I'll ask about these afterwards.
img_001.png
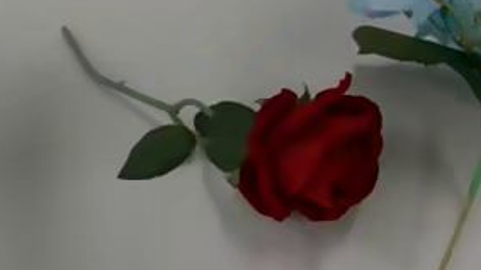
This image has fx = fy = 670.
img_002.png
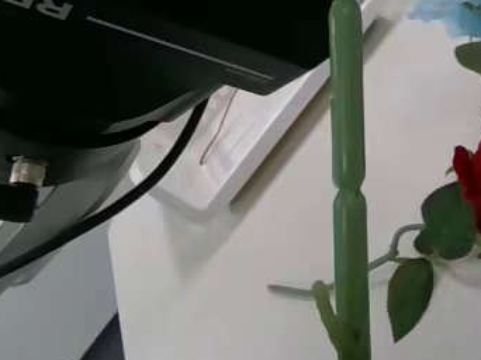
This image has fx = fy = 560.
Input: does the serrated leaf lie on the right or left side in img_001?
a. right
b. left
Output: b.
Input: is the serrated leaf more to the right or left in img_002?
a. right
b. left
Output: a.
